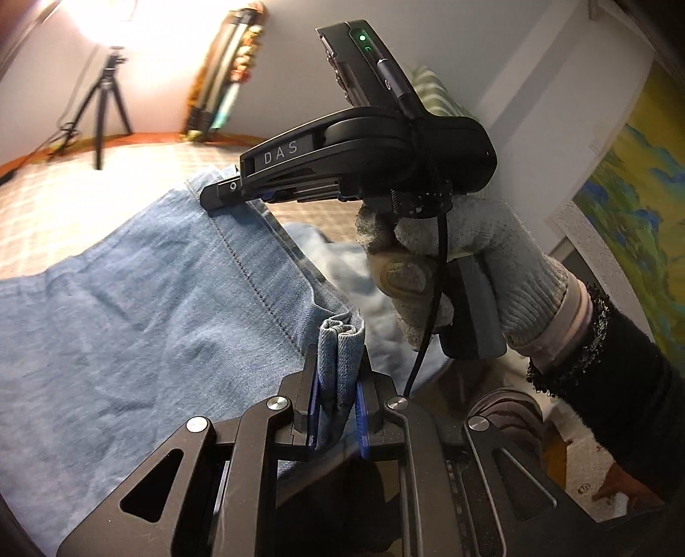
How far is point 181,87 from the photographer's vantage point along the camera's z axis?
33.1 centimetres

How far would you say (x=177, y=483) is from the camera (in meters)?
0.041

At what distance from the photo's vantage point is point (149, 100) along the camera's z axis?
316 mm

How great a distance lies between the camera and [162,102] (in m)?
0.333
